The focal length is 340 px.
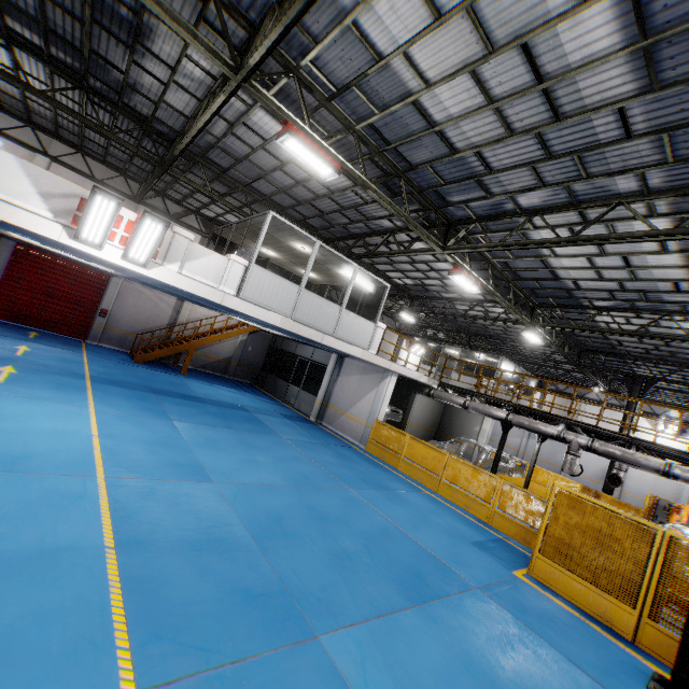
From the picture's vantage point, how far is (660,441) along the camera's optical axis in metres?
28.6

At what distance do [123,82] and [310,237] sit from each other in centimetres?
705

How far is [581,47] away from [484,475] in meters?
11.0

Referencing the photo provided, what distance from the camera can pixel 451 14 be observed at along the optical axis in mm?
5547

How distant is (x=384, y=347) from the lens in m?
32.4

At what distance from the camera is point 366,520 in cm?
805

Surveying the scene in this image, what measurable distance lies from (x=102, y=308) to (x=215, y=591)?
18.8 m

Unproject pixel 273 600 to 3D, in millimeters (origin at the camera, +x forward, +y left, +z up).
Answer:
(4527, 927, -3360)

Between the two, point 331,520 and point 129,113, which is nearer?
point 331,520

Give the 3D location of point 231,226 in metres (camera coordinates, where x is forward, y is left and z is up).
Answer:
(13.97, 4.56, 4.78)

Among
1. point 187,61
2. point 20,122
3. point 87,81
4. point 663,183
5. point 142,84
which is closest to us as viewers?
point 663,183

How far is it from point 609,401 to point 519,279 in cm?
2582

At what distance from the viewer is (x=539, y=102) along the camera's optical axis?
21.6 feet

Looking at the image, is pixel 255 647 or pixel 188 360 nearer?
pixel 255 647

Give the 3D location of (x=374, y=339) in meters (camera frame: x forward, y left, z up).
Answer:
(14.73, -1.27, 0.21)

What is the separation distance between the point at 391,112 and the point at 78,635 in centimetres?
1014

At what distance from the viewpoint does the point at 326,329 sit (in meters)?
13.1

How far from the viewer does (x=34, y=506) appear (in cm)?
473

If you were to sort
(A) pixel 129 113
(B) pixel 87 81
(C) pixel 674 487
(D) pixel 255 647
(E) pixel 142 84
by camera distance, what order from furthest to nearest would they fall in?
(C) pixel 674 487 → (A) pixel 129 113 → (B) pixel 87 81 → (E) pixel 142 84 → (D) pixel 255 647

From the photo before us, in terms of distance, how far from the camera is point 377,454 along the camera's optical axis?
49.6 ft

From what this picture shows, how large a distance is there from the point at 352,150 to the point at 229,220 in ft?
40.9

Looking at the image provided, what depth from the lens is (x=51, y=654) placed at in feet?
9.82

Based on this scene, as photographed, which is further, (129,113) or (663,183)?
(129,113)
